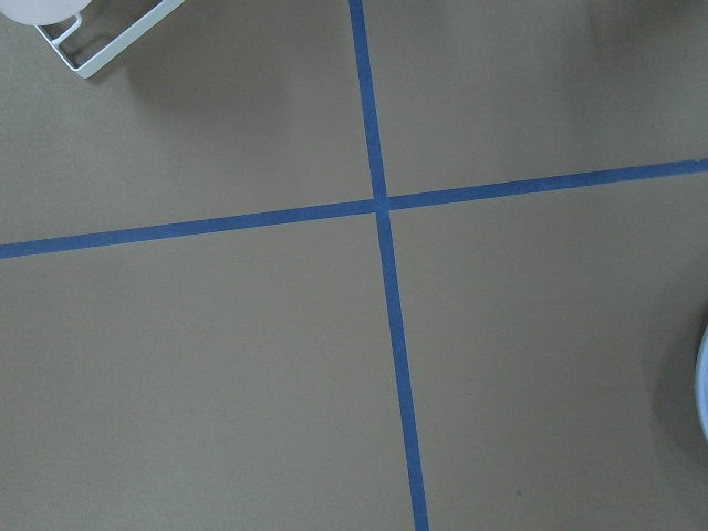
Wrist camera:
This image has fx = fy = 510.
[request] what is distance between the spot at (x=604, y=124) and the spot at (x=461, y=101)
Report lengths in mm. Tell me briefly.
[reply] ~105 mm
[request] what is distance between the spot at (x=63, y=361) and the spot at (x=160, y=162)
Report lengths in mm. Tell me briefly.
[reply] ~160 mm
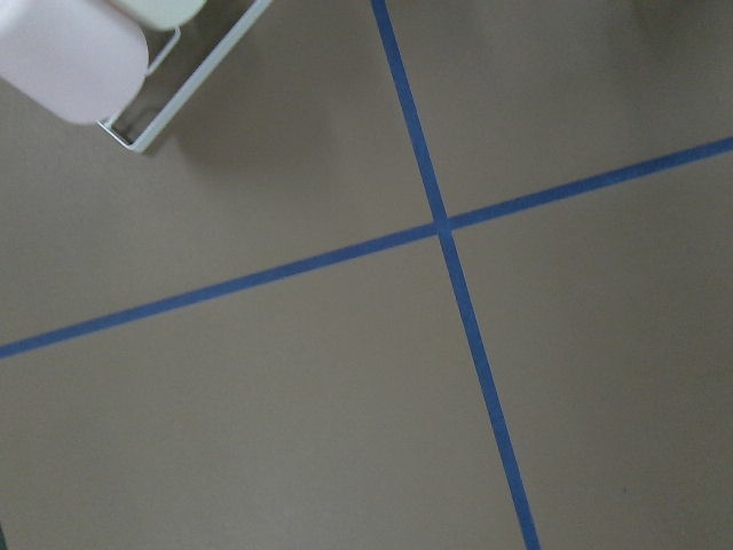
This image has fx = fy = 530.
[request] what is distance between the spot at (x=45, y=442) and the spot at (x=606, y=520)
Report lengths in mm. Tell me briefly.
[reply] ~427 mm
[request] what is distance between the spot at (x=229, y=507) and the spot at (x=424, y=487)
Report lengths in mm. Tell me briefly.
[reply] ~148 mm
